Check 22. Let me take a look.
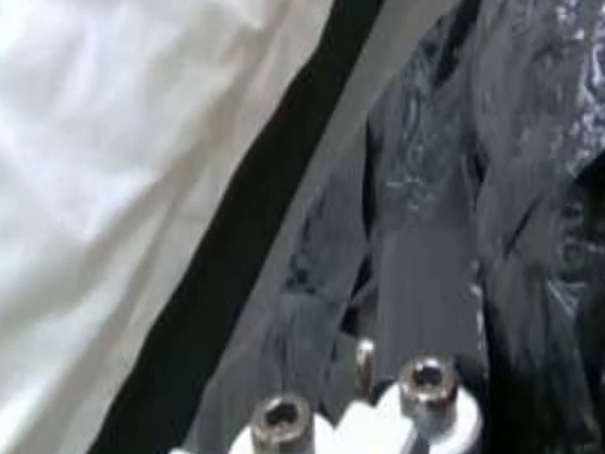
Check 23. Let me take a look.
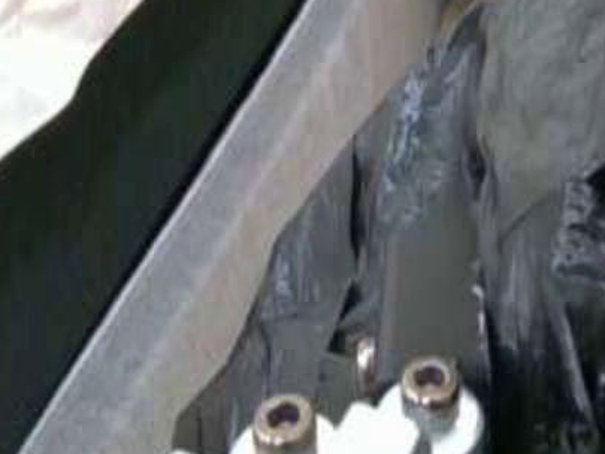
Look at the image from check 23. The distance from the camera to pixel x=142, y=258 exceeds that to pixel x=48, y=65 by 0.153 m.
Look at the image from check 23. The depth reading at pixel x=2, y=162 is 0.397 m.
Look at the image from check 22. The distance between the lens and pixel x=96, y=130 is 0.370 m.
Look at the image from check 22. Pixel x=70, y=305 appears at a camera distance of 0.364 m.
